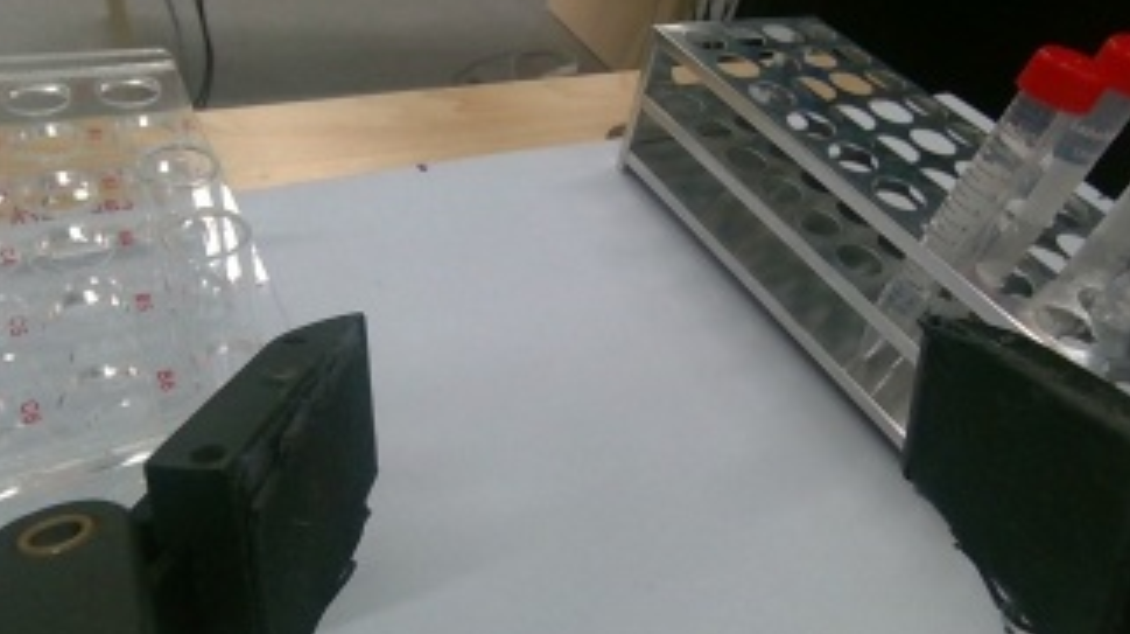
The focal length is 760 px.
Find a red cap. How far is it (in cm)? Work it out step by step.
Location: (1061, 78)
Edges: (1032, 60), (1095, 98)
Size in the image = √((1095 - 1032)² + (98 - 60)²) = 74 px
Physical size ≈ 2.0 cm
Depth = focal length × physical size / size in the image = 760 × 2.0 / 74 = 20.5 cm
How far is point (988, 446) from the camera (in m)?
0.09
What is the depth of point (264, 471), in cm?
6.8
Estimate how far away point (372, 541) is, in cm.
21.6
